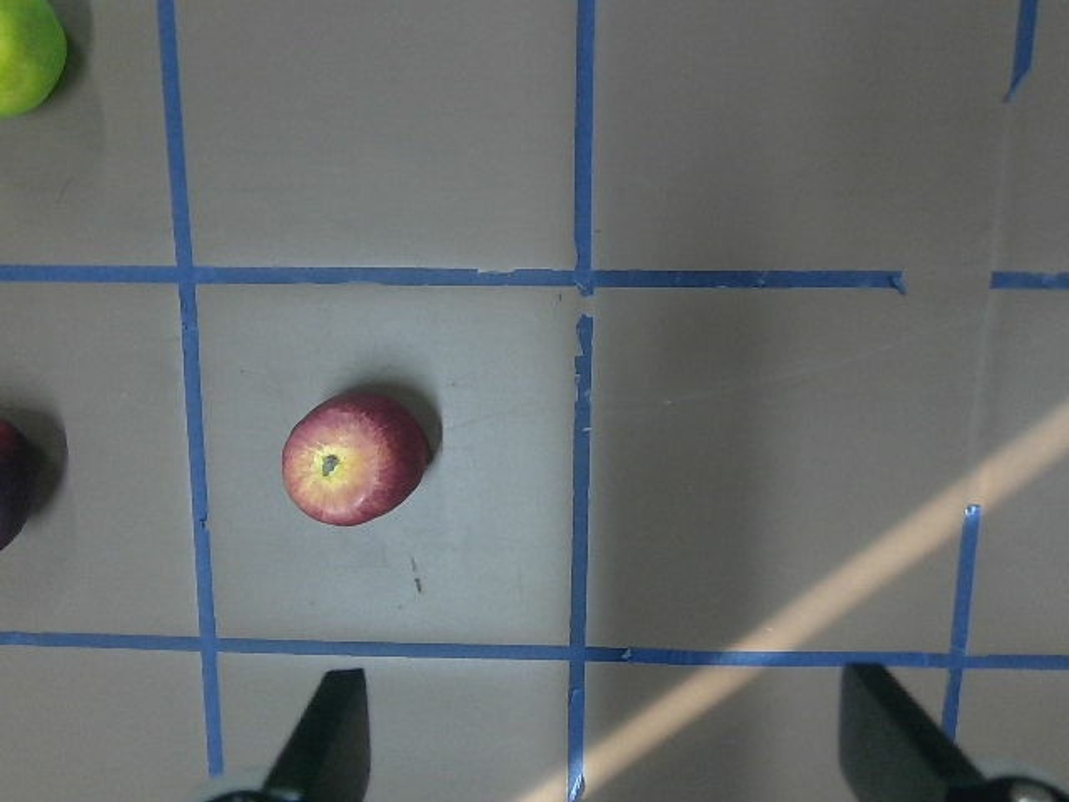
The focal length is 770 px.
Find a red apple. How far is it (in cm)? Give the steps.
Location: (353, 460)
Edges: (297, 507), (408, 412)
Apparent size = √((408 - 297)² + (507 - 412)²) = 146 px
True size ≈ 8.1 cm
Distance = focal length × true size / apparent size = 770 × 8.1 / 146 = 42.7 cm
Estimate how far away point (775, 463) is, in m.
0.47
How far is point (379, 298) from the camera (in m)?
0.47
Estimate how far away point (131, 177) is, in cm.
45.8
